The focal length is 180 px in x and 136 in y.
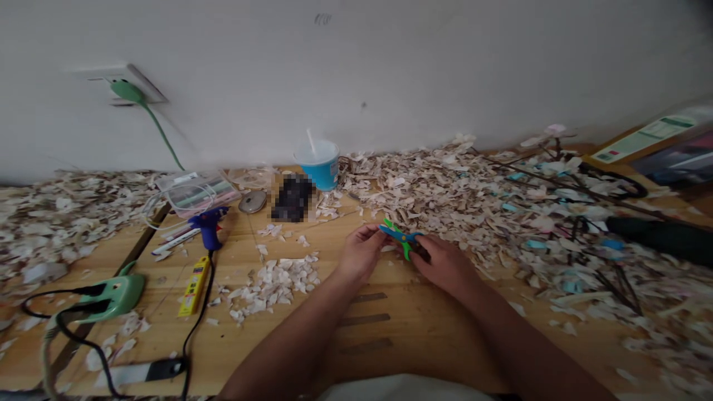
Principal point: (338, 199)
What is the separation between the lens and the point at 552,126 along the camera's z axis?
0.395m

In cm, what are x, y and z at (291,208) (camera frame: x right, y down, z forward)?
(-11.6, 2.9, 44.0)

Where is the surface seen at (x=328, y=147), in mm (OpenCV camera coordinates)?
(-19, -140, 355)

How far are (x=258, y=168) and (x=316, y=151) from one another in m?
0.271

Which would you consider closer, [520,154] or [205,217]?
[205,217]

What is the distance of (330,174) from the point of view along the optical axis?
0.387m

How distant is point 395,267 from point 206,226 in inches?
15.69

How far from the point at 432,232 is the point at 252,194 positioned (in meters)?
0.454

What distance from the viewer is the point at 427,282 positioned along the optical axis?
0.320m

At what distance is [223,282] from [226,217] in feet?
0.634

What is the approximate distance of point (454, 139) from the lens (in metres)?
0.468

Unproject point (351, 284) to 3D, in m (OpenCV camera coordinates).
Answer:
(0.021, 0.169, 0.269)

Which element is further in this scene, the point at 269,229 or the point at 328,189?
the point at 328,189

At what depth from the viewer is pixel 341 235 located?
0.389 meters

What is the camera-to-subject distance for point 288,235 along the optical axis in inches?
15.76

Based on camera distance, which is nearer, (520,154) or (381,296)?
(381,296)

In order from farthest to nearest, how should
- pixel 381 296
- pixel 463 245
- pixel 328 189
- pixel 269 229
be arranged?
pixel 328 189
pixel 269 229
pixel 463 245
pixel 381 296

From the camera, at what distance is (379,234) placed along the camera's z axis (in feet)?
0.990

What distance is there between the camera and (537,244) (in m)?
0.322

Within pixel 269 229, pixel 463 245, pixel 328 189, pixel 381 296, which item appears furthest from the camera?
pixel 328 189

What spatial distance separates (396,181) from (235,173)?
0.463 m

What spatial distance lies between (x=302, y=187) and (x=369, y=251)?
0.837ft

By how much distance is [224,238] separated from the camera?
0.416 metres
